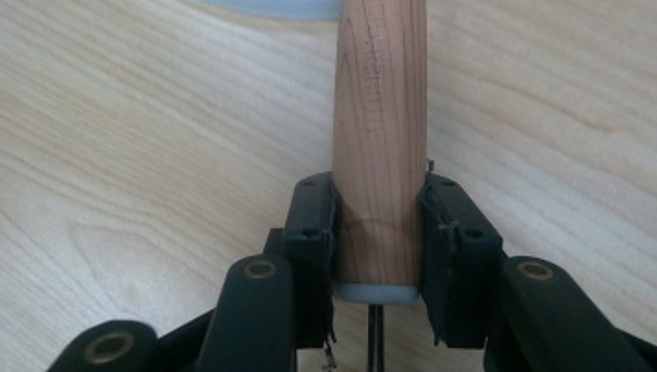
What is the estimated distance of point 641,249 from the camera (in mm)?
135

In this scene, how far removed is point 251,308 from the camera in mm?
61

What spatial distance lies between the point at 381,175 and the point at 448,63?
0.082 m

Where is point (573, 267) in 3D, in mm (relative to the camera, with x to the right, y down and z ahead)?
(83, 28, 134)

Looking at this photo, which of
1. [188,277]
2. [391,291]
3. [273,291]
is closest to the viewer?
[273,291]

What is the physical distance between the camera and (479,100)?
150mm

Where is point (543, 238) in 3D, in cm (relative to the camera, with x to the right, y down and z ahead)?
(7.4, 1.8, 13.6)

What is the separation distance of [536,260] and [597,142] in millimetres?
100

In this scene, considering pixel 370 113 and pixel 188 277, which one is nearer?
pixel 370 113

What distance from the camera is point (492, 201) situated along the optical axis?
14.0 cm

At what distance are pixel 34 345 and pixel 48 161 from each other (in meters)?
0.063

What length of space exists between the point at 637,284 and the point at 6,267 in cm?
21.3

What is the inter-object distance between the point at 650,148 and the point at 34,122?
228 millimetres

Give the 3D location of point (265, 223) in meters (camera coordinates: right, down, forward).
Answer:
(-0.021, 0.013, 0.138)

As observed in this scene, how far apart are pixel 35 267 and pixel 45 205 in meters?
0.022

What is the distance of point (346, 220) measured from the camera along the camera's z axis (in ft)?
0.316

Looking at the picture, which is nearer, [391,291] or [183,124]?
[391,291]

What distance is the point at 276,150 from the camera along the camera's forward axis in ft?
0.478

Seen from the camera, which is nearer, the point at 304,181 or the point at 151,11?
the point at 304,181

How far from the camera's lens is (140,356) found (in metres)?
0.055

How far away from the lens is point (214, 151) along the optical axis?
14.6 cm

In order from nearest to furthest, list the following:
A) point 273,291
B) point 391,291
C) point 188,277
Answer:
1. point 273,291
2. point 391,291
3. point 188,277

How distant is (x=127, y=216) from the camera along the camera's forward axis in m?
0.139
